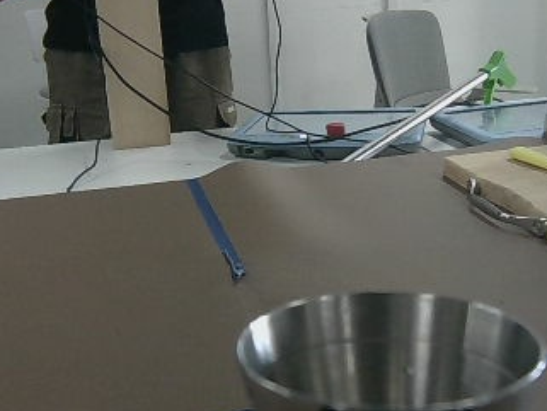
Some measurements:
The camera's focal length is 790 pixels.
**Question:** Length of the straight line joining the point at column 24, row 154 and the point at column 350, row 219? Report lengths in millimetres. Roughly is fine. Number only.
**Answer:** 849

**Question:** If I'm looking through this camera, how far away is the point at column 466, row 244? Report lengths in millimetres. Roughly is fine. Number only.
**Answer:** 537

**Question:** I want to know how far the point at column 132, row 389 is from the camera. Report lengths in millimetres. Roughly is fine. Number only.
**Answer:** 385

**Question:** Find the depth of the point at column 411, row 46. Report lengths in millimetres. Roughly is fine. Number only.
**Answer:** 2258

